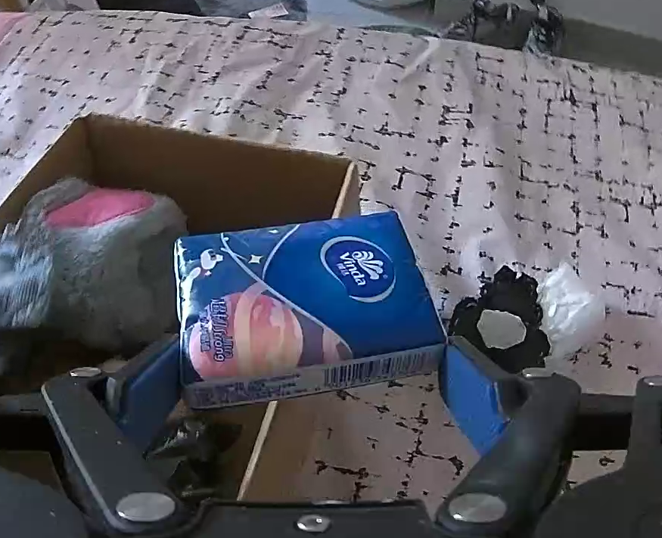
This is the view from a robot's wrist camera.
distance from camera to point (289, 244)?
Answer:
15.0 cm
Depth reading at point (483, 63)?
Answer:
46.3 cm
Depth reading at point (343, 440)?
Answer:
26.4 cm
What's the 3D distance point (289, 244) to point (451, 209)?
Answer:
23.8 cm
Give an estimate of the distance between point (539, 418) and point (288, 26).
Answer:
48.2 cm
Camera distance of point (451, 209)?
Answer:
36.8 cm
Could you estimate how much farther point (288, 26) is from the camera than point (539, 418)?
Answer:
40.7 cm
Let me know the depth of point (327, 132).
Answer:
41.0 cm
